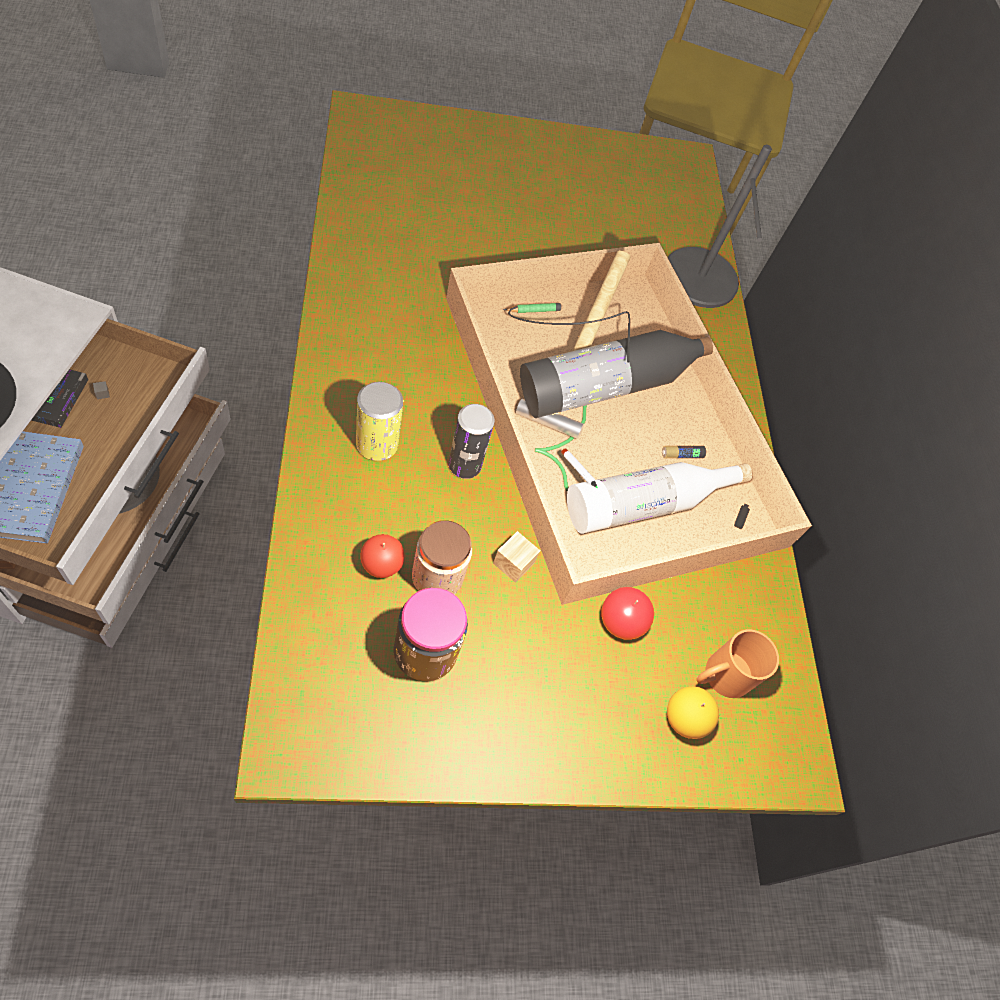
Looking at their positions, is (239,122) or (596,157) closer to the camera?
(596,157)

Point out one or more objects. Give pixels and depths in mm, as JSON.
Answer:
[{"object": "bottle", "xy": [647, 494], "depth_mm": 1285}]

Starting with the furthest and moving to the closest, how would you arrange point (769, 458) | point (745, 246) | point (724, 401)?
1. point (745, 246)
2. point (724, 401)
3. point (769, 458)

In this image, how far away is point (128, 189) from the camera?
268.9cm

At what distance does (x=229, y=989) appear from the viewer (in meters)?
1.699

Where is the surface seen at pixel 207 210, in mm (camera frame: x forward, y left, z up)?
(2701, 926, 917)

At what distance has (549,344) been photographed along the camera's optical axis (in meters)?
1.493

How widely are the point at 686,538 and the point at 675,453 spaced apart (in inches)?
5.83

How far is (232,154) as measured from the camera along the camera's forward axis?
9.322 feet

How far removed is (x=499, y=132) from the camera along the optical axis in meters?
1.756

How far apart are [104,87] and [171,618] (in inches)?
77.49

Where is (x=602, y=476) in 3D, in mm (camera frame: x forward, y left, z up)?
(1375, -165, 38)

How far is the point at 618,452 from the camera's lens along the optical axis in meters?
1.404

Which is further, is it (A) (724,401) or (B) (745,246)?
(B) (745,246)

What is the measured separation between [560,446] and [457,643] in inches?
17.03

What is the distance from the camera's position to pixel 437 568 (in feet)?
3.737

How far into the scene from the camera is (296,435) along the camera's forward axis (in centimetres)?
132.1

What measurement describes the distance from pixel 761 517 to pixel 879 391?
46.3 cm
